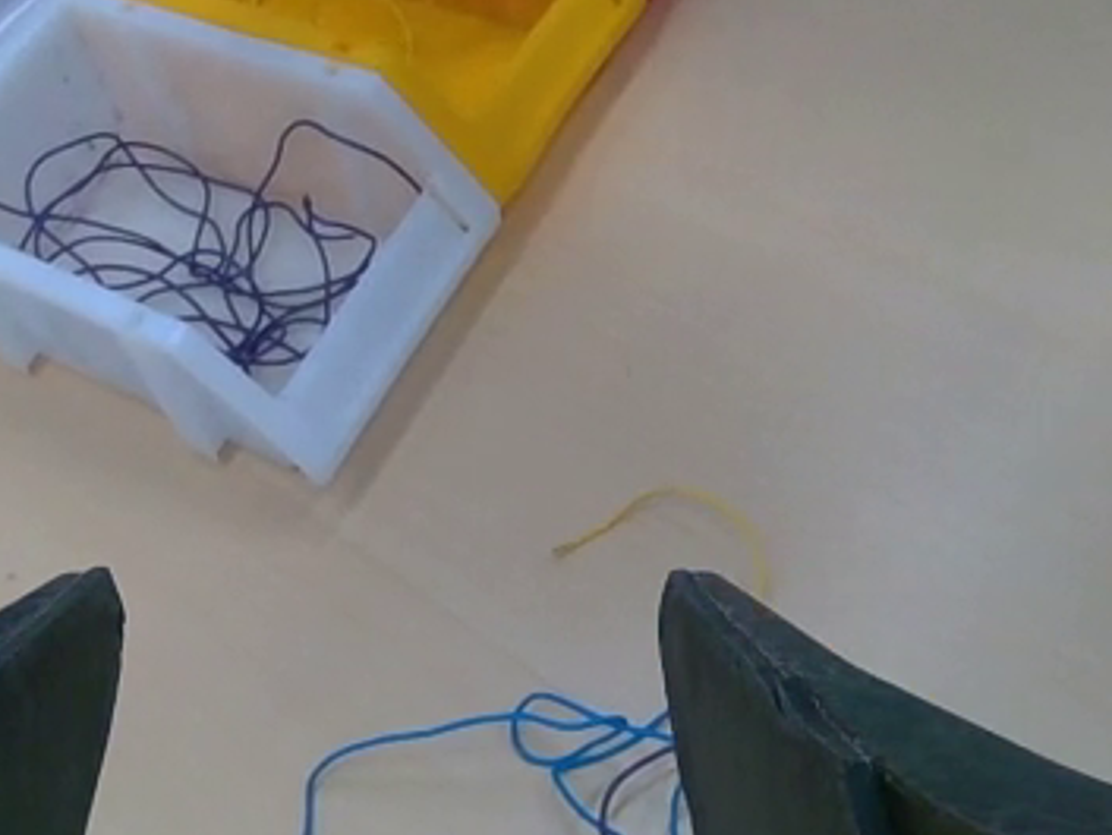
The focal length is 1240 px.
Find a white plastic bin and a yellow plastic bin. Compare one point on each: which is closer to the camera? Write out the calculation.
White plastic bin: pixel (92, 61), depth: about 46.6 cm
Yellow plastic bin: pixel (436, 33), depth: about 52.0 cm
Comparison: 46.6 < 52.0
Answer: white plastic bin
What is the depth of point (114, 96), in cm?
47.9
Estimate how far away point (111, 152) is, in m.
0.481
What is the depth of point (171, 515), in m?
0.423
